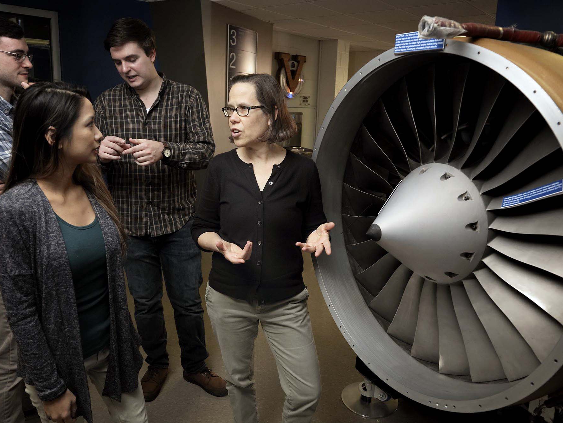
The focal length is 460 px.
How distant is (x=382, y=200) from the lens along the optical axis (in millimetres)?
1704

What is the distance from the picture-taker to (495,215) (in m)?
1.32

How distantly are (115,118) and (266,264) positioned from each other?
1093mm

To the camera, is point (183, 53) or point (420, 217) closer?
point (420, 217)

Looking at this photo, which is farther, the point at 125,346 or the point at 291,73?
the point at 291,73

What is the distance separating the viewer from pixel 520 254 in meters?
1.24

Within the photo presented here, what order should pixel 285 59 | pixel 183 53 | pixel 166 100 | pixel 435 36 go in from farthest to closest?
pixel 285 59 > pixel 183 53 > pixel 166 100 > pixel 435 36

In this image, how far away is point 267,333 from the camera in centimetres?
166

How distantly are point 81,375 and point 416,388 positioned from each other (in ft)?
3.19

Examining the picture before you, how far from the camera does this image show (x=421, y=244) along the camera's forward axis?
1354 mm

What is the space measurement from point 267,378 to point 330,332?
65 centimetres

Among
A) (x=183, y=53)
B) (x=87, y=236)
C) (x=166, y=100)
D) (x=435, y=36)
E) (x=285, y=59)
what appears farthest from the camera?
(x=285, y=59)

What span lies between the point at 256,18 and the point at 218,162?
4873 mm

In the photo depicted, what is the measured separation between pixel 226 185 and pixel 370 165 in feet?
1.88

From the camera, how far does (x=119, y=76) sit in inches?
178

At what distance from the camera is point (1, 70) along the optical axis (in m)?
1.79

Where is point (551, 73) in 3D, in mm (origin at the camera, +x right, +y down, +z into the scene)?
(598, -307, 1024)

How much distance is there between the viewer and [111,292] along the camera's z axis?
135cm

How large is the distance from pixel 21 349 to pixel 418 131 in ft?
4.53

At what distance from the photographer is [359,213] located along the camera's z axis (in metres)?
1.78

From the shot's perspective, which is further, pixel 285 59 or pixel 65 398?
pixel 285 59

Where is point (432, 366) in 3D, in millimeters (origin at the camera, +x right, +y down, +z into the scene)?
(493, 504, 1498)

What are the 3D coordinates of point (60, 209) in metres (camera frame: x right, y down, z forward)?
(-0.62, -0.01, 1.27)
